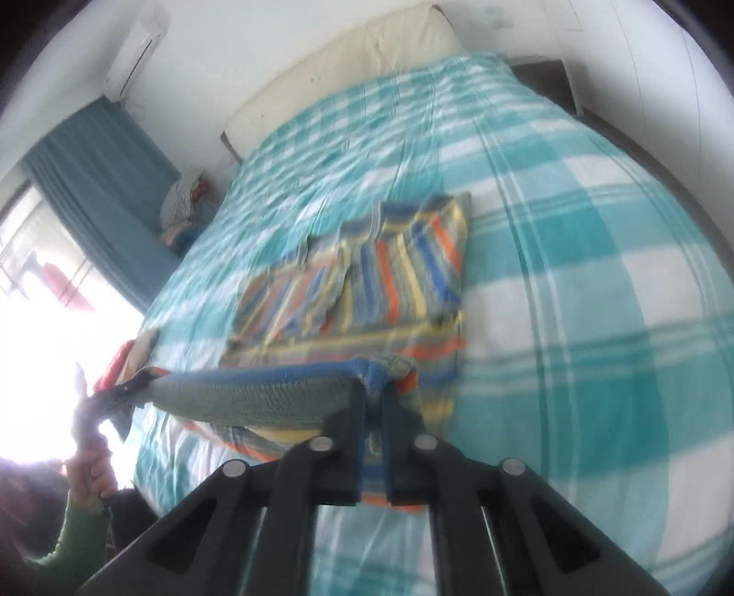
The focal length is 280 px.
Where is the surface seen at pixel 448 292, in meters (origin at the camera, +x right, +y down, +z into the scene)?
(0.072, -0.021, 0.248)

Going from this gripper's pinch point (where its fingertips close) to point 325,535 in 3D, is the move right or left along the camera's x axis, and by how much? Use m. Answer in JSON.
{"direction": "left", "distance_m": 0.036}

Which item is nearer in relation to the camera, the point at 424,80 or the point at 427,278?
the point at 427,278

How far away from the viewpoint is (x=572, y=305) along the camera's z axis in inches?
7.15

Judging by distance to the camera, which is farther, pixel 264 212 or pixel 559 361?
pixel 264 212

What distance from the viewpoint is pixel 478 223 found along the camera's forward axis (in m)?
0.286

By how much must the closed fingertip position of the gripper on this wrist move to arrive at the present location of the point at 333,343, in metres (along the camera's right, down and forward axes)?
(-0.039, -0.006, 0.169)

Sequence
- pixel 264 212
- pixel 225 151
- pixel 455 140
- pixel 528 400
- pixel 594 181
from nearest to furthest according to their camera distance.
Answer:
1. pixel 528 400
2. pixel 594 181
3. pixel 455 140
4. pixel 264 212
5. pixel 225 151

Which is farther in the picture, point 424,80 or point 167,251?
point 167,251

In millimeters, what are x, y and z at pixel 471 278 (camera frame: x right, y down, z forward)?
(98, -36, 256)

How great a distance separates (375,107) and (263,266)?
3.282ft

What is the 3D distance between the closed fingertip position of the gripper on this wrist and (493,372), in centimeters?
11.2

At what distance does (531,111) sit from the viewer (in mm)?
376

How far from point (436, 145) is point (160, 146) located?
2.761 metres

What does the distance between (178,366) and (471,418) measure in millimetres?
606

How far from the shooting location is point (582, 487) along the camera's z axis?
11.0cm

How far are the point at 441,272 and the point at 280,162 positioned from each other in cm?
140.5

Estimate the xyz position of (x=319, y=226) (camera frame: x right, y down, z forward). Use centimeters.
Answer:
(-9.2, -16.2, 49.1)

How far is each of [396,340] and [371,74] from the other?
1545mm

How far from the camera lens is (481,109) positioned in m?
0.505

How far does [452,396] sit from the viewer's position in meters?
0.200

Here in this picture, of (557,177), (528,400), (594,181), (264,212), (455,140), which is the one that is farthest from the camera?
(264,212)

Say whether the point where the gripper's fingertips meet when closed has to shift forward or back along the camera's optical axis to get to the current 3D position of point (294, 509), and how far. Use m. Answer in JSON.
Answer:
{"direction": "back", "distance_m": 0.080}

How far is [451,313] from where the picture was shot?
0.238 metres

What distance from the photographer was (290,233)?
556 mm

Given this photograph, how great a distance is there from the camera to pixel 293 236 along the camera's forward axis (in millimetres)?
538

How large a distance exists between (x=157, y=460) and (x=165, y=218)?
2243 millimetres
